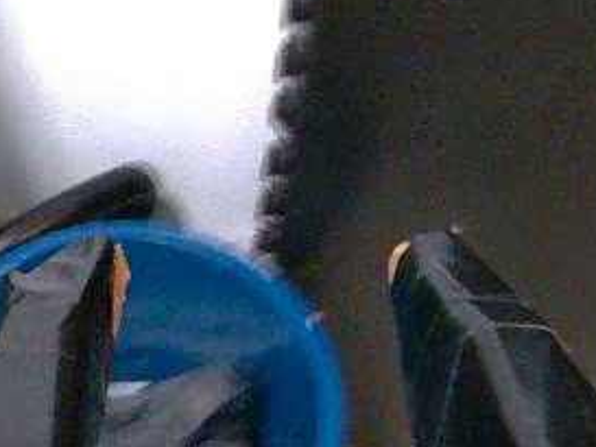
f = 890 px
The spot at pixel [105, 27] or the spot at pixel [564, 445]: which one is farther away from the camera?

The spot at pixel [105, 27] lies farther out.

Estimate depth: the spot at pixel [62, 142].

About 866 mm.

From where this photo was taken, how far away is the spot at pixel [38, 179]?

The depth is 914 mm.

